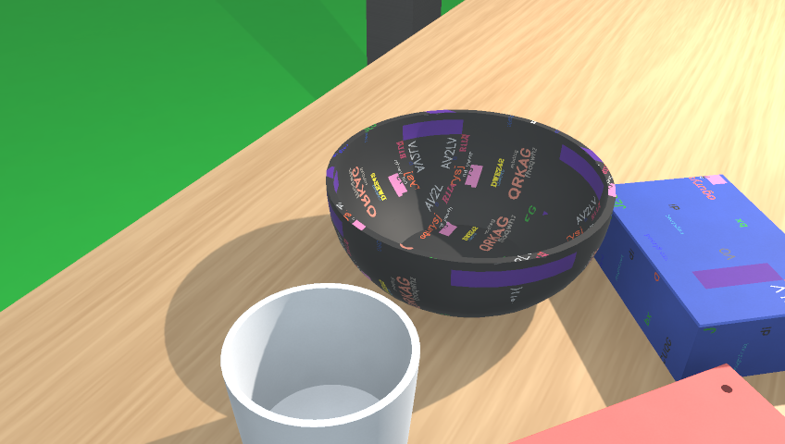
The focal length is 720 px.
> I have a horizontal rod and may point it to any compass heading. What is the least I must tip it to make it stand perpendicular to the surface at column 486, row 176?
~34 deg.
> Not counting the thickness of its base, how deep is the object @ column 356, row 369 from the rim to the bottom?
~2.1 inches.
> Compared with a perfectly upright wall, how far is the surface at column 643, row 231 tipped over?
~90 deg.
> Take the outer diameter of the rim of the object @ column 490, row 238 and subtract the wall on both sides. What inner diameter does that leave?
~5.4 inches.
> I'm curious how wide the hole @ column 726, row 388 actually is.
~0.2 inches.
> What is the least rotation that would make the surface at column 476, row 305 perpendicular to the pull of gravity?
~67 deg.
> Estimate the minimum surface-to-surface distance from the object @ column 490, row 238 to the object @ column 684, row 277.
~0.3 inches.
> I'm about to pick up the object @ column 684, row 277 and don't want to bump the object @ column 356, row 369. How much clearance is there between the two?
~5.0 inches.
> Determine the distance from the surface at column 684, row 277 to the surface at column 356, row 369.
~6.2 inches.
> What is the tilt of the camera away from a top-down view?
~55 deg.
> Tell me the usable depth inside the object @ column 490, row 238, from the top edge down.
~2.3 inches.
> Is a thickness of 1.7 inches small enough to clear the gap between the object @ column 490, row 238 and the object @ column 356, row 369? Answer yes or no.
No.
